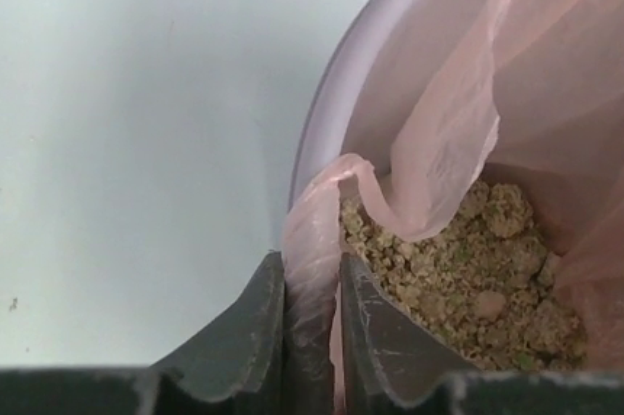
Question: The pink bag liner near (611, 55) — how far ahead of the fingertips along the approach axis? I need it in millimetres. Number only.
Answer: 82

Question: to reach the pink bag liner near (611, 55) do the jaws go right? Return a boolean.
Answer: true

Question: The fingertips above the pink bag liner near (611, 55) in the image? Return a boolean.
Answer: false

